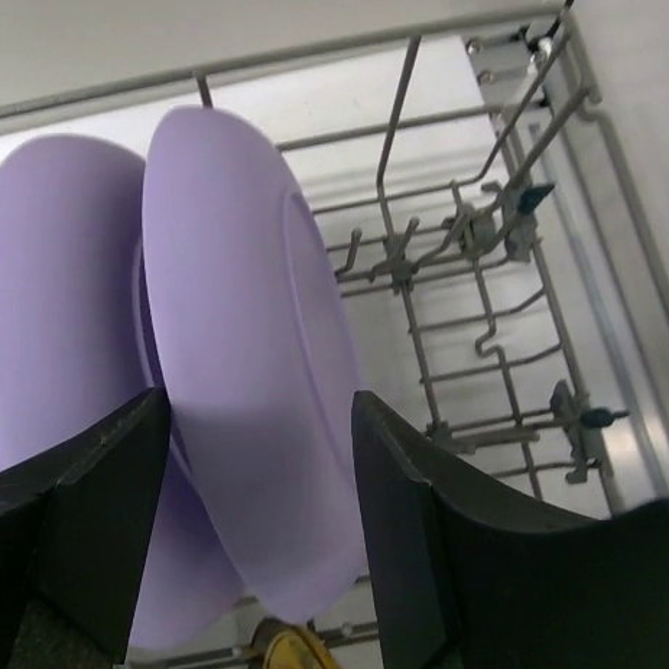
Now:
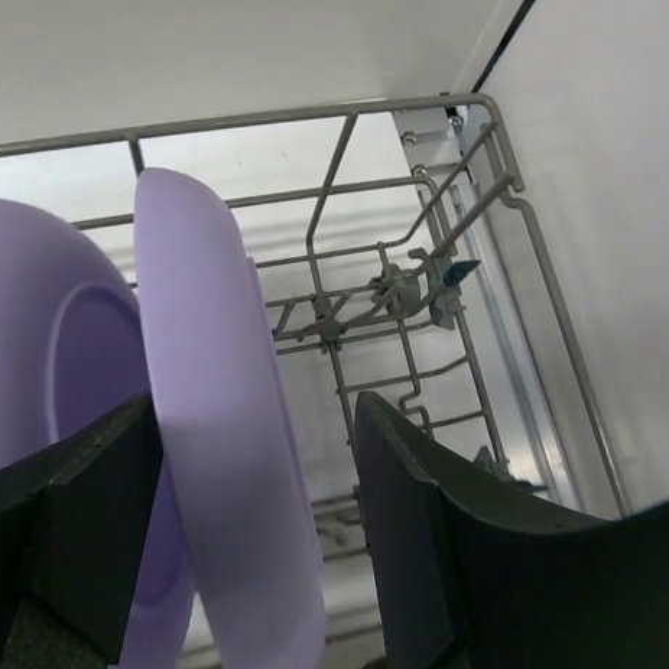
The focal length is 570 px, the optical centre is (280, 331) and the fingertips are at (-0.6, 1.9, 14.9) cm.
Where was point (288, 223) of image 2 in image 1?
[358, 169]
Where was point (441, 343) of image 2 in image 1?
[517, 279]
